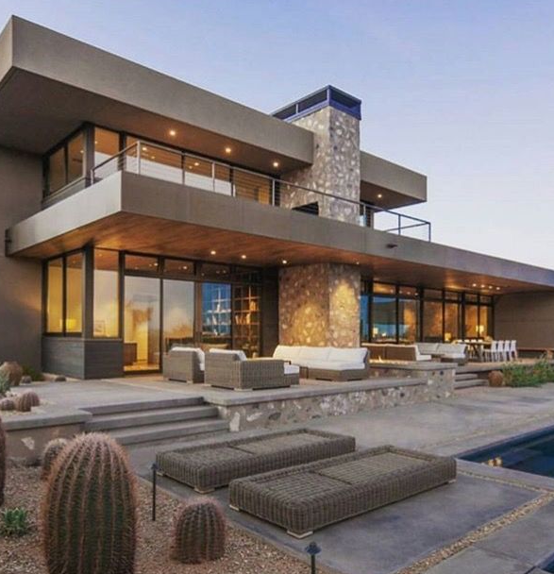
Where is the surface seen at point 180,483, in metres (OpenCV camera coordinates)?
(-0.99, 2.03, 5.19)

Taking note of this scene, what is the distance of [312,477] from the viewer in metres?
4.68

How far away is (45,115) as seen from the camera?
1127cm

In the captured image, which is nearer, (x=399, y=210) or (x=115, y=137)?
(x=115, y=137)

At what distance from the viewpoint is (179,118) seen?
38.9ft

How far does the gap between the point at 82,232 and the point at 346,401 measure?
636 centimetres

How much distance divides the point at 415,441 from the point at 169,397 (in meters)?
3.92

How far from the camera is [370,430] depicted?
8236 mm

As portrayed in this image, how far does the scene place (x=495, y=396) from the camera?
41.7 ft

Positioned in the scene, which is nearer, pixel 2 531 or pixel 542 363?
pixel 2 531

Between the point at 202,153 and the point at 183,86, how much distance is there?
2.22 metres

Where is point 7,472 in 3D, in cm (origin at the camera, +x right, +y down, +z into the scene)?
(-293, 201, 544)

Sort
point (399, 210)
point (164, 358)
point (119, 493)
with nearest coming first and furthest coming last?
point (119, 493) → point (164, 358) → point (399, 210)

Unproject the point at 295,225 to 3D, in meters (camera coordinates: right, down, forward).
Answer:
(0.42, -1.39, 11.29)

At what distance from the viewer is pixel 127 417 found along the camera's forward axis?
7.27 meters

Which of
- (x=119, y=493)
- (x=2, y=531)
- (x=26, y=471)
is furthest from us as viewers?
(x=26, y=471)

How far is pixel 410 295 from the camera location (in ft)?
67.8

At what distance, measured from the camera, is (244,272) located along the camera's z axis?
15.4 metres

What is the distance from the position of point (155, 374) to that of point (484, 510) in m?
10.1

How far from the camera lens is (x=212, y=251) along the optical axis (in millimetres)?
12856

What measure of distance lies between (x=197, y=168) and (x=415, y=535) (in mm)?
11099

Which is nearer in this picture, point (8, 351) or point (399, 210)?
point (8, 351)

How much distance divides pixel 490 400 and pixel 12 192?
42.7 ft
